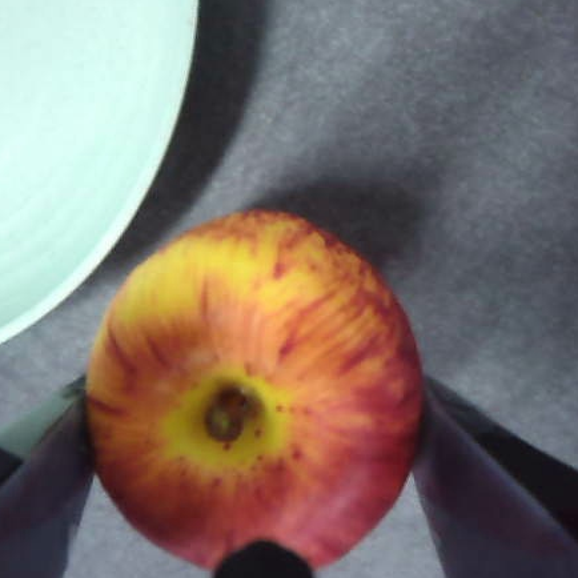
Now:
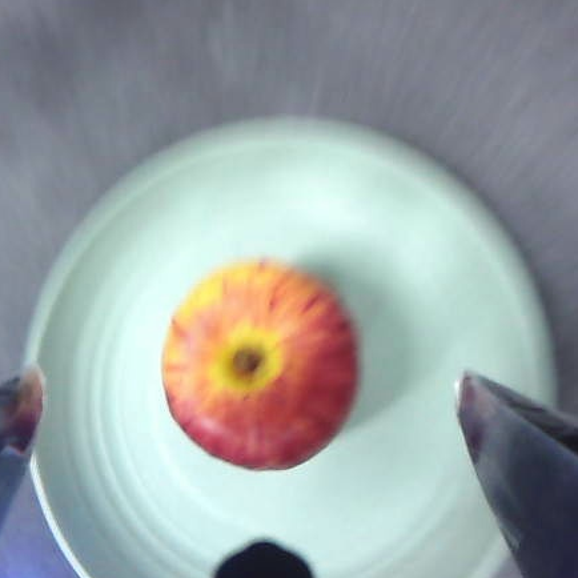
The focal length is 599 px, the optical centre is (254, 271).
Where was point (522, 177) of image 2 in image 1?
out of view
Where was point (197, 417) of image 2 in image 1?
moved
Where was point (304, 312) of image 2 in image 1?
moved
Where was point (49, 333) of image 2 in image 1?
out of view
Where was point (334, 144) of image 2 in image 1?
out of view
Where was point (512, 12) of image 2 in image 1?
out of view
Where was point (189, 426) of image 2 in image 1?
moved
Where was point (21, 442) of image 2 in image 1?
on the gripper
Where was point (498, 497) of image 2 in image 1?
on the gripper
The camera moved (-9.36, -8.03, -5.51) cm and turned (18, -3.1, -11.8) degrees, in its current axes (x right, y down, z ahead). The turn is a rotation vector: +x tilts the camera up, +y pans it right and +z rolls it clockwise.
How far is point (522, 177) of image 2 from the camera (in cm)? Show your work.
Match in image 1: out of view, so can't triangulate
Depth ~ 24.3 cm
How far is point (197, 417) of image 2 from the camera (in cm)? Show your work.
Match in image 1: it moved, so can't triangulate
Depth ~ 18.2 cm
